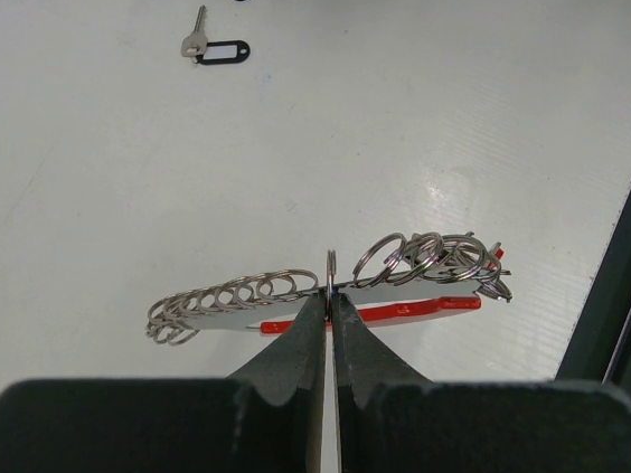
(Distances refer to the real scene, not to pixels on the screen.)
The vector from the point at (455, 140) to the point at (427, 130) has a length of 0.023 metres.
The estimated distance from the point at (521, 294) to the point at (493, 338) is 0.038 metres.
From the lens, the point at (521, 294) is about 0.311 metres away.
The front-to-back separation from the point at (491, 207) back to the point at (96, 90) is 0.067 metres.
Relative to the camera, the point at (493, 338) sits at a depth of 0.306 metres.
